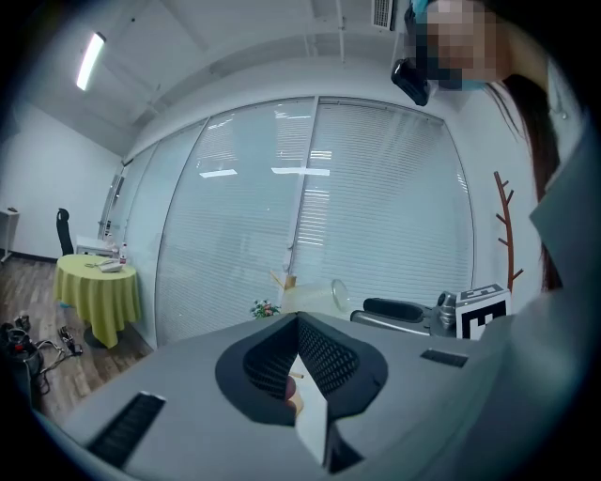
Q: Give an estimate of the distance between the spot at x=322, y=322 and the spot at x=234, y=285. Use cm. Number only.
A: 75.5
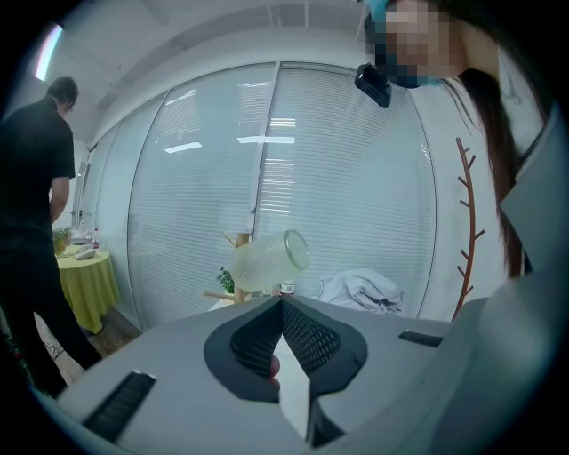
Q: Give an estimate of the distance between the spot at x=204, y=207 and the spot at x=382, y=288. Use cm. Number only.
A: 89.0
